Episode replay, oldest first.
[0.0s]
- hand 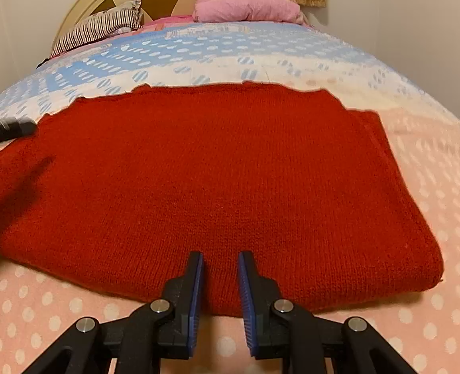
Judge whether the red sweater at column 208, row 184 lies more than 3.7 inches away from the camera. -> yes
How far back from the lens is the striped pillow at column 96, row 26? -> roughly 45.3 inches
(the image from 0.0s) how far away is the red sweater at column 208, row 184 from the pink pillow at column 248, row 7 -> roughly 48.8 inches
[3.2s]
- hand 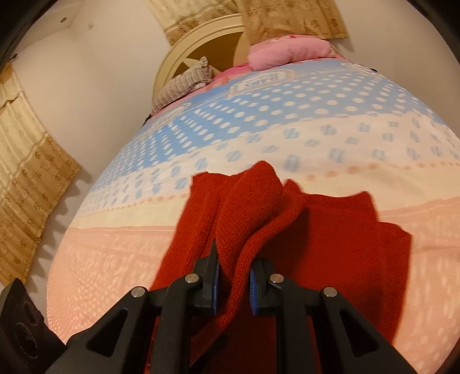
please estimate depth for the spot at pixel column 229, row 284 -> roughly 3.3 inches
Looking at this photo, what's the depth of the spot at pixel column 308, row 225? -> roughly 6.2 inches
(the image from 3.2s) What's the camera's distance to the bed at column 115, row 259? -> roughly 12.1 inches
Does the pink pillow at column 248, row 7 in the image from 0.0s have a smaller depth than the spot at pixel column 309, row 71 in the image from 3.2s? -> no
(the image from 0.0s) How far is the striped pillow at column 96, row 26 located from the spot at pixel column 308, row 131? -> roughly 64.1 inches
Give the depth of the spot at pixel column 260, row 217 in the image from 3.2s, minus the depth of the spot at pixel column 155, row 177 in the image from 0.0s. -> -2.5 inches
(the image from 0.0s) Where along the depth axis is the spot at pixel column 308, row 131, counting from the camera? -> roughly 8.2 inches
